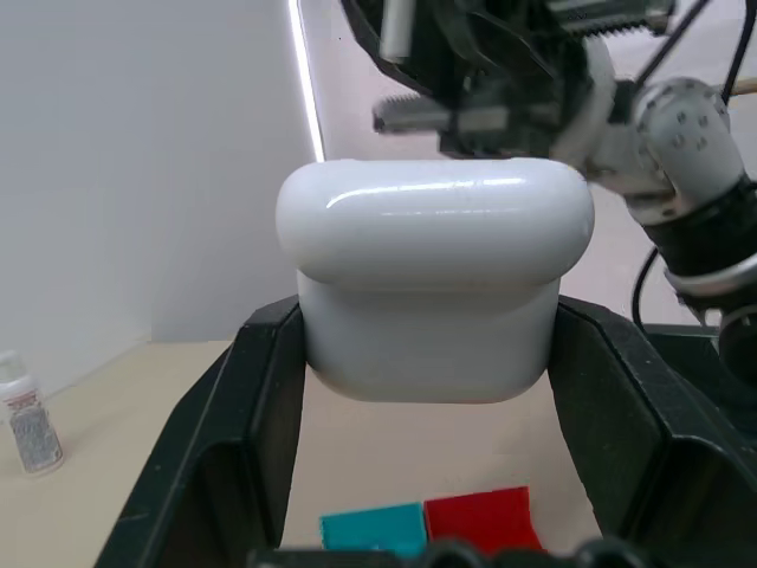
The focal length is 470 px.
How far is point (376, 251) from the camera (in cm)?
7.4
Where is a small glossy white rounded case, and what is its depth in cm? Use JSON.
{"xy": [432, 263], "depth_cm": 7.4}
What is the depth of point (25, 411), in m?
0.466
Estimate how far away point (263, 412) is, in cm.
6.3
